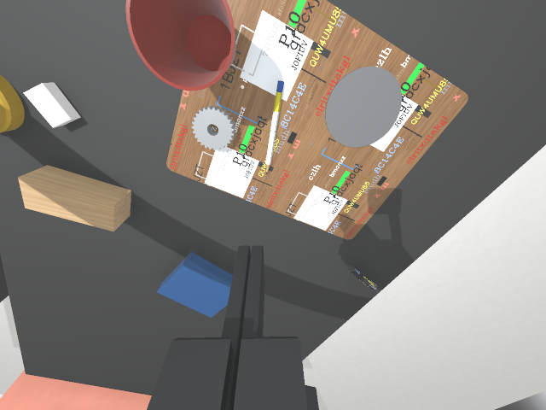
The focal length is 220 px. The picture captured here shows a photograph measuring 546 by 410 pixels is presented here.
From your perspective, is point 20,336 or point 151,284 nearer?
point 151,284

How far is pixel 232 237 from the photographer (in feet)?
1.42

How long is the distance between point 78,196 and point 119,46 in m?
0.22

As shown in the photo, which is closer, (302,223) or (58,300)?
(302,223)

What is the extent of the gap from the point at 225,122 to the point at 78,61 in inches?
7.83

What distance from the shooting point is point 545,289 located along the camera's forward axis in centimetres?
173.6

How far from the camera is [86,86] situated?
0.971 ft

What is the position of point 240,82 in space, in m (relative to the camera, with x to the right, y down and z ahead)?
(-0.044, -0.164, 0.293)

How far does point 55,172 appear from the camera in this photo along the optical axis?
1.137ft

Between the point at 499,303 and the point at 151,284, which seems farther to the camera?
the point at 499,303

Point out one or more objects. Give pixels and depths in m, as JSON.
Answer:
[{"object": "coaster", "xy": [363, 106], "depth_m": 0.305}, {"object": "pencil", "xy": [274, 123], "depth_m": 0.312}, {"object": "block", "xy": [52, 104], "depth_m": 0.289}, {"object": "marker", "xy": [363, 278], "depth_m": 0.469}, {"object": "cup", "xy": [183, 39], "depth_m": 0.259}, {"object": "gear", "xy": [206, 131], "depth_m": 0.306}]

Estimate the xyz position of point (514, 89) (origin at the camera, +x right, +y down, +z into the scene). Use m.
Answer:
(0.330, -0.158, 0.299)

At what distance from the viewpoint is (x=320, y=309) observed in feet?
1.81

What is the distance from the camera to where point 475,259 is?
1561mm

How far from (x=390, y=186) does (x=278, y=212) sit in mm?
197

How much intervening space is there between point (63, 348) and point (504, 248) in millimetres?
2385

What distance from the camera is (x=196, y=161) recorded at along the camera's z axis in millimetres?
349

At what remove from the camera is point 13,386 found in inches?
27.51
